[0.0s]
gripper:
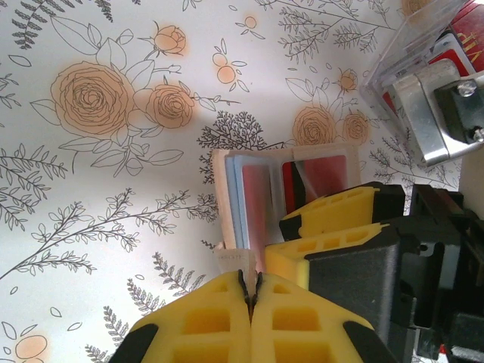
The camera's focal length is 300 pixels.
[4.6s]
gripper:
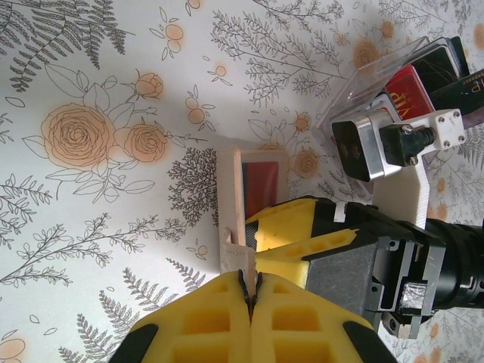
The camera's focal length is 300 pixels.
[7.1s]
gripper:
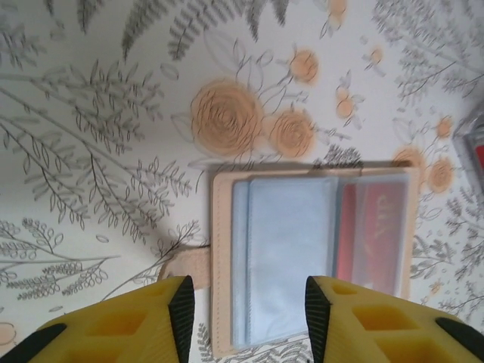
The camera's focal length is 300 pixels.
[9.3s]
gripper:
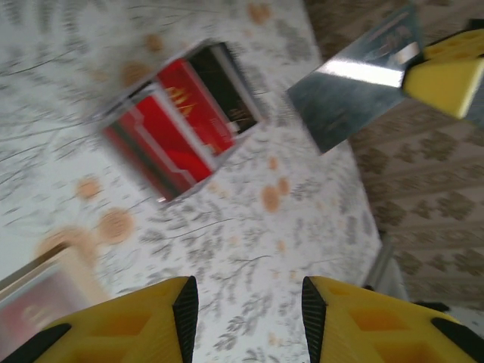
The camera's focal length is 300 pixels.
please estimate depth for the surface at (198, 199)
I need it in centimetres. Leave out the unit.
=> 31.9
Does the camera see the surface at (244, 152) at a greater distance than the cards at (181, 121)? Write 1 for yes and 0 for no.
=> 1
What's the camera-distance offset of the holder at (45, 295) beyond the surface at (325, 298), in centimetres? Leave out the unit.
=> 12.2
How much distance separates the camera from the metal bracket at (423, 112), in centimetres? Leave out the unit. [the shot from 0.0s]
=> 12.3
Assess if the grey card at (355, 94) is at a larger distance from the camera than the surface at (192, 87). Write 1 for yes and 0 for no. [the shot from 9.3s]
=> 0
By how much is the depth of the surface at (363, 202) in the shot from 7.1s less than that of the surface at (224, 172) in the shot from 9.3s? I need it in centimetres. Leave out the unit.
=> 16.6
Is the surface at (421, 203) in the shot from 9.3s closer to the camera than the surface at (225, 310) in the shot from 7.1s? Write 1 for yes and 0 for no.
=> 0
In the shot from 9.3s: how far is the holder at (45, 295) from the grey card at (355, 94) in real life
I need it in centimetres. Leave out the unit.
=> 24.1
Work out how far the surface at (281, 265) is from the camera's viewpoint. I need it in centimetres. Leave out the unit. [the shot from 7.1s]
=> 17.5
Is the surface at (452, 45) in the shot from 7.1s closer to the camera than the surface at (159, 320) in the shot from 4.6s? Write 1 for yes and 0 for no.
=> 0
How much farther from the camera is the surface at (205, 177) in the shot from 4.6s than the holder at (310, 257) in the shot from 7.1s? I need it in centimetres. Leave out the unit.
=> 4.7
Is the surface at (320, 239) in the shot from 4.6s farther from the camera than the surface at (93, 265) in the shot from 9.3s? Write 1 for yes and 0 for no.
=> 0
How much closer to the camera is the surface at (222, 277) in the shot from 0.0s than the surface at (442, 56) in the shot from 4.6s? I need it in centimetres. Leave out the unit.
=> 16.9
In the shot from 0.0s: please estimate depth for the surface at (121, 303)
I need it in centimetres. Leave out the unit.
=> 16.2
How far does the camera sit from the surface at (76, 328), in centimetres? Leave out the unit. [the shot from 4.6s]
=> 18.5
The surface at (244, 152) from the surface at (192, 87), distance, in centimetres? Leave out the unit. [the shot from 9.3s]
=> 14.5
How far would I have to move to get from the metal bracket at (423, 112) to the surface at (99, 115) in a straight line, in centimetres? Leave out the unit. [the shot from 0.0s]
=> 15.9
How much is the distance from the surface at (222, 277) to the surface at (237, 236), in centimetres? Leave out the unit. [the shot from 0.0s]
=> 6.4
